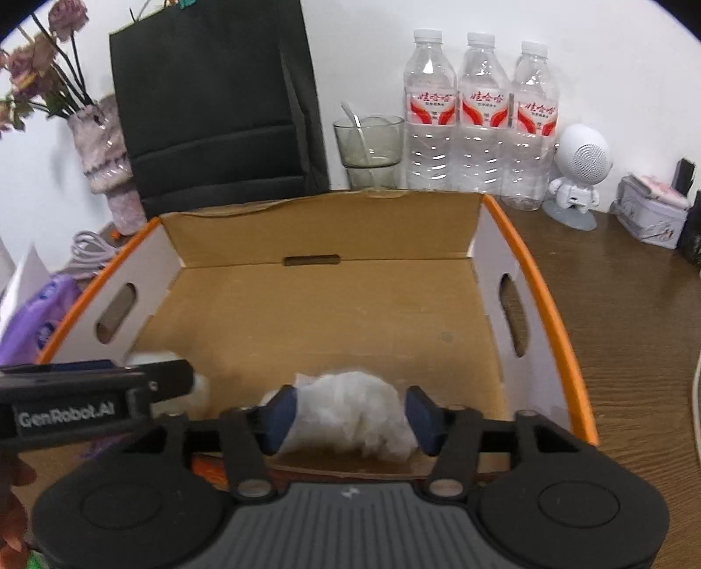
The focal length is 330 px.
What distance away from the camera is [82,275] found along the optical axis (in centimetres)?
36.0

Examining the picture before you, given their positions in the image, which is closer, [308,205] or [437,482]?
[437,482]

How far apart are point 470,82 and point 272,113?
225mm

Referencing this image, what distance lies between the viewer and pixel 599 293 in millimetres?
254

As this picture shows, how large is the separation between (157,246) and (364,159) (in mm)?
259

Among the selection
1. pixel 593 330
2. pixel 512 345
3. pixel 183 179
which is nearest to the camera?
pixel 512 345

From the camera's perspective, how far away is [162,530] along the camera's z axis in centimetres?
3.9

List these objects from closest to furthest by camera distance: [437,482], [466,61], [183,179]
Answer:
1. [437,482]
2. [466,61]
3. [183,179]

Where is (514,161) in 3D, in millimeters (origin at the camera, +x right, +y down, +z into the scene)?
(199, -189, 333)

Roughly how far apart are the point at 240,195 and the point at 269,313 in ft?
0.606

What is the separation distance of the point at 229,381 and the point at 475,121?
14.35 inches

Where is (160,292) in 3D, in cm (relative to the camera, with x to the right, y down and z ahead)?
(-19.9, -2.4, 29.6)

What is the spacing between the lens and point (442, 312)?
0.253m

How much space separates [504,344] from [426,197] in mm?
137

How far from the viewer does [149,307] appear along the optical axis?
28.0cm

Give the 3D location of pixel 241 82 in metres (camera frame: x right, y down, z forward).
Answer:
(-0.117, -0.246, 0.264)

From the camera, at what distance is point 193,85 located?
0.880 ft

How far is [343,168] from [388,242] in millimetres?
181

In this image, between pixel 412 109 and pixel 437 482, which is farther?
pixel 412 109

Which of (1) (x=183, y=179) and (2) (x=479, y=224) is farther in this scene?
(1) (x=183, y=179)

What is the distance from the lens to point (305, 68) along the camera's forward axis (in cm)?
29.6

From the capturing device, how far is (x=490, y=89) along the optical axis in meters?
0.276

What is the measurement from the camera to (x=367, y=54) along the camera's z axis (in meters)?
0.313
